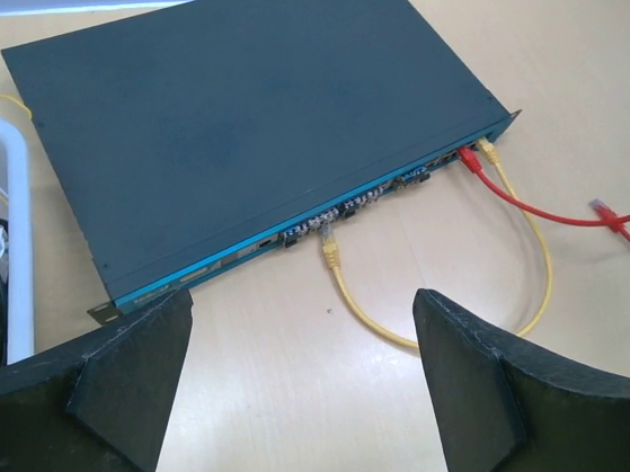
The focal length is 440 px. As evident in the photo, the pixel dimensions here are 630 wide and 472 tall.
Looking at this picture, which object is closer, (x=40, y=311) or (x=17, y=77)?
(x=40, y=311)

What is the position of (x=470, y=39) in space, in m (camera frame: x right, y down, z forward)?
(0.208, -0.262, 0.592)

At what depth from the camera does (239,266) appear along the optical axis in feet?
1.335

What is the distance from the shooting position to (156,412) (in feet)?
0.392

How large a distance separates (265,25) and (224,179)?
0.201 meters

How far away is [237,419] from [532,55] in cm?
58.5

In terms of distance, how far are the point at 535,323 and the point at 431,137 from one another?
211 millimetres

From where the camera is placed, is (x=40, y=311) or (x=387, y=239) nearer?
(x=40, y=311)

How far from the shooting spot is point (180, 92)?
429mm

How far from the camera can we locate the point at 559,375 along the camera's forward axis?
74 mm

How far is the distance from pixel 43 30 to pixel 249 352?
0.424 m

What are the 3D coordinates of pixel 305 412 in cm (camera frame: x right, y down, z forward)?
(-0.7, 14.7, 36.0)

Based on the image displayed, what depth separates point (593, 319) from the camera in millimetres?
435

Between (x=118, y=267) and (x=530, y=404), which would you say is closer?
(x=530, y=404)

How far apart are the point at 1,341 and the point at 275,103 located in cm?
30.2

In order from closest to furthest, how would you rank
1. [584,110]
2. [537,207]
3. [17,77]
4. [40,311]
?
1. [40,311]
2. [17,77]
3. [537,207]
4. [584,110]

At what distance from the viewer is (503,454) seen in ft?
0.265

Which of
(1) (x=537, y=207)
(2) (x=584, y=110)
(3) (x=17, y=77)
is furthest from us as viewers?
(2) (x=584, y=110)

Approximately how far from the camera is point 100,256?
34.9 centimetres

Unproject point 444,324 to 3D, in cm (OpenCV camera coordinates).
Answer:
(3.5, 2.4, 11.8)

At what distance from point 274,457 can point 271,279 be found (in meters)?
0.150

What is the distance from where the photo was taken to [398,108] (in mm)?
461

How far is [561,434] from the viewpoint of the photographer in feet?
0.201
